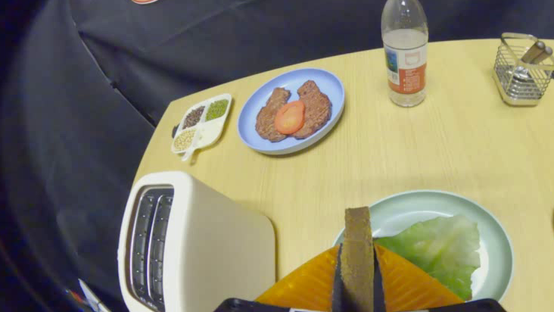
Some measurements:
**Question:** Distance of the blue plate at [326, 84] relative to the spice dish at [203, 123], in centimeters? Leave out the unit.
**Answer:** 28.4

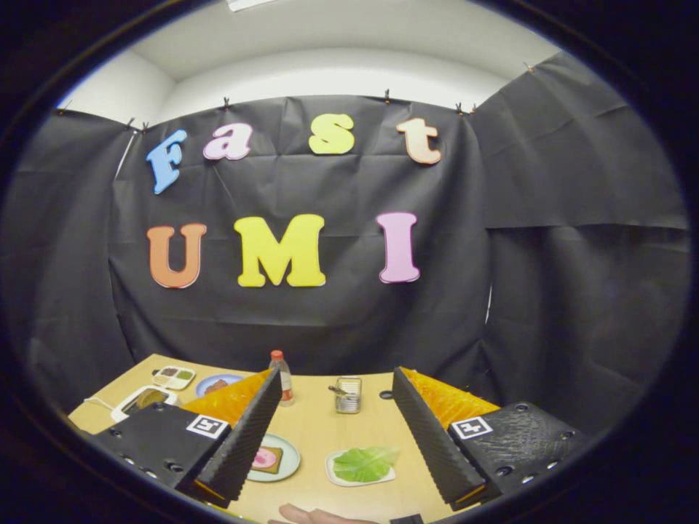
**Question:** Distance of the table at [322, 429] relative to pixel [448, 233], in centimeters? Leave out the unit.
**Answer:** 92.0

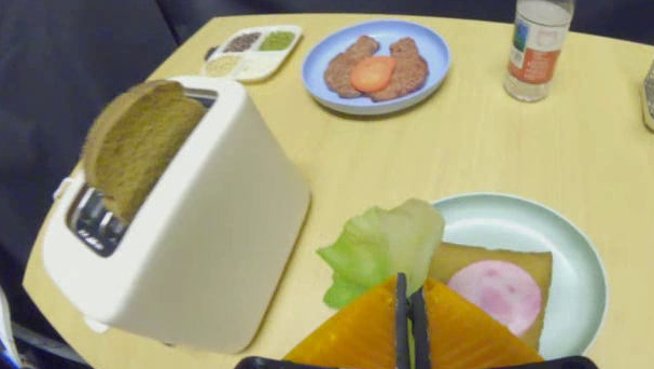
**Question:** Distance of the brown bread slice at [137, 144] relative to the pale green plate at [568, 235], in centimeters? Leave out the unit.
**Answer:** 33.1

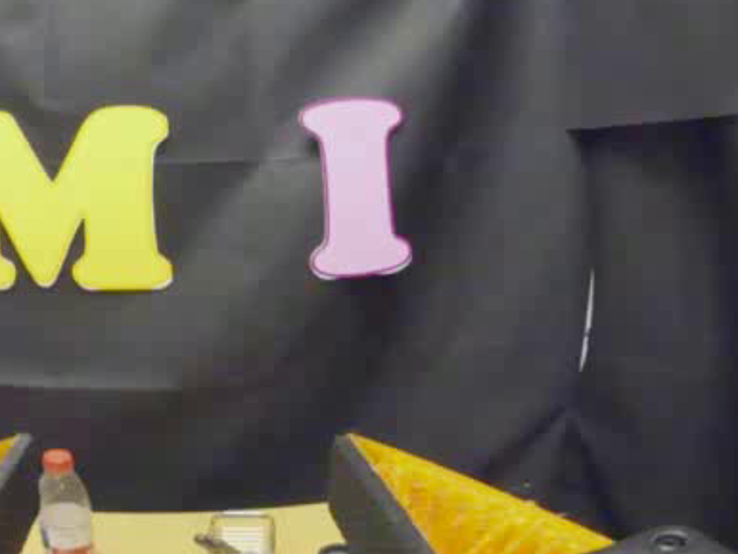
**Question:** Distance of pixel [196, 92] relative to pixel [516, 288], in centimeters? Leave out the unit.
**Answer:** 63.7

